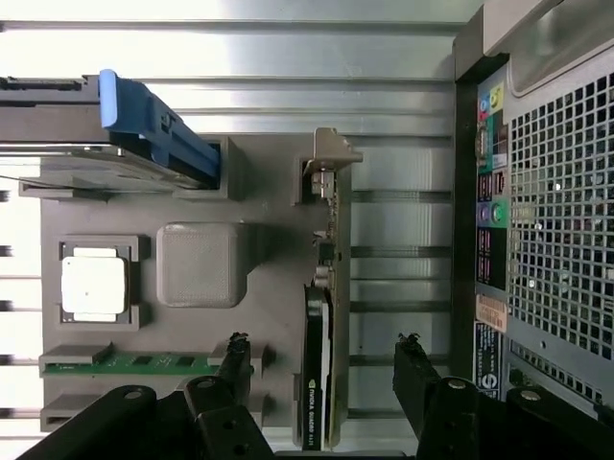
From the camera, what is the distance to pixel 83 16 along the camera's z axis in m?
0.267

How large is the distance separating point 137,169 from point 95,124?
0.120ft

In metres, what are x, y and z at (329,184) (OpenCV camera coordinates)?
(0.011, -0.024, 0.185)

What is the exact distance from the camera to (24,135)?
0.113 m

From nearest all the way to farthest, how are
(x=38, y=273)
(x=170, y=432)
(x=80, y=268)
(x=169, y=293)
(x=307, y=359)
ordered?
(x=170, y=432), (x=169, y=293), (x=307, y=359), (x=80, y=268), (x=38, y=273)

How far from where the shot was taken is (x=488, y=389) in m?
0.258

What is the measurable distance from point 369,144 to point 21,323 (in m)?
0.286

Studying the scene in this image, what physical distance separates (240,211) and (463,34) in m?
0.187

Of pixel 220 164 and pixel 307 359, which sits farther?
pixel 220 164

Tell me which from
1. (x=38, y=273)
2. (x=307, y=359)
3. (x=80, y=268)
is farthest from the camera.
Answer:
(x=38, y=273)

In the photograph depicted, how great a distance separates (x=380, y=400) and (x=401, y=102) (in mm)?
216

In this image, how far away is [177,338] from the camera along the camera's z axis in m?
0.267

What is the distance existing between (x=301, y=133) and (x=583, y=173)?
168 millimetres

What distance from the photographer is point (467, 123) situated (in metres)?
0.250

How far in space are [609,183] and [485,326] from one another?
0.457ft

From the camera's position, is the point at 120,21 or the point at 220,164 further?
the point at 120,21

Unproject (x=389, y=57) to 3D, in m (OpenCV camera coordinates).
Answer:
(0.059, -0.126, 0.265)

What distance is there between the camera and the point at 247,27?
0.872ft

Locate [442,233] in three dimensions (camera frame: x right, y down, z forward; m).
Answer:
(0.098, -0.001, 0.270)

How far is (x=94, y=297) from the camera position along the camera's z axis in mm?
249

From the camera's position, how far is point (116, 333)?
10.44 inches

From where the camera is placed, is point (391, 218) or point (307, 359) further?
point (391, 218)

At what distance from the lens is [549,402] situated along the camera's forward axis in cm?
9.1
